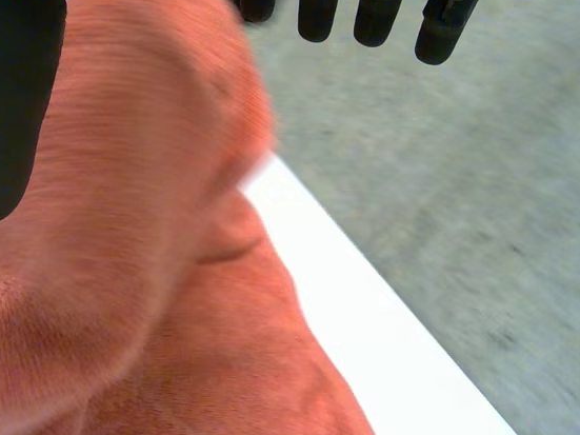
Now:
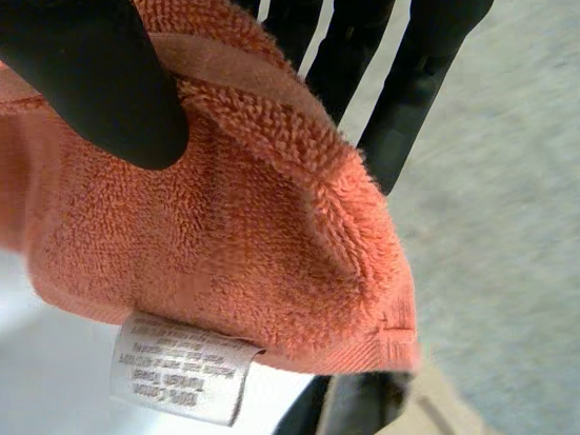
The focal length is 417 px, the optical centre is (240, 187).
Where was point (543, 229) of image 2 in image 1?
out of view
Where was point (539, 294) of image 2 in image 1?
out of view
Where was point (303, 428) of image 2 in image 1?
out of view
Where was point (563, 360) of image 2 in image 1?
out of view
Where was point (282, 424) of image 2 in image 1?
out of view
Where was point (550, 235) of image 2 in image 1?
out of view
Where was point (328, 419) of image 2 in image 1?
out of view
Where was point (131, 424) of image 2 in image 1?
out of view
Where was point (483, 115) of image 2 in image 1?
out of view
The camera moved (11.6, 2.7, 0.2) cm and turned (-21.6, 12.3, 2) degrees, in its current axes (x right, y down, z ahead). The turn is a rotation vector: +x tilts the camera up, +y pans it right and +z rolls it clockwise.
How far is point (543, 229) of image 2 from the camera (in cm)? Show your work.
Match in image 1: out of view, so can't triangulate
Depth ≈ 52.8 cm
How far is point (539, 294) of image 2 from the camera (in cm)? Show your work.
Match in image 1: out of view, so can't triangulate
Depth ≈ 54.9 cm
